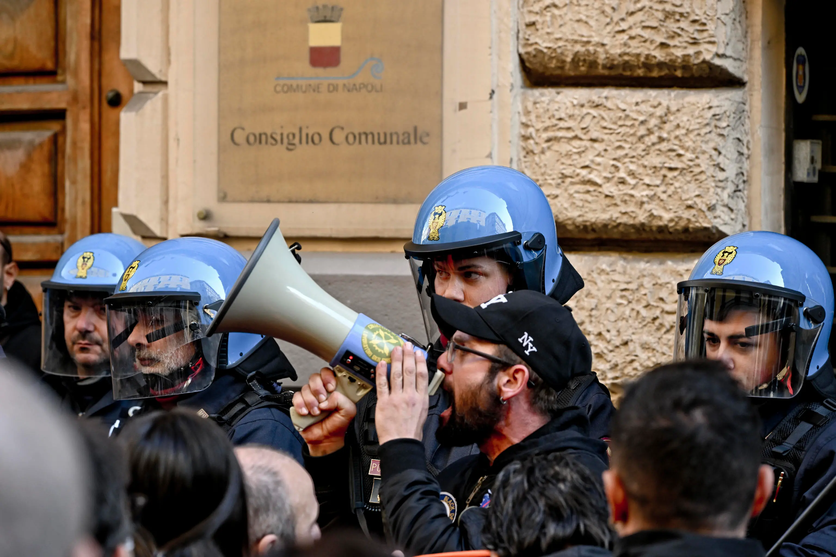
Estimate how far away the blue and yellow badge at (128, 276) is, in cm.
675.0
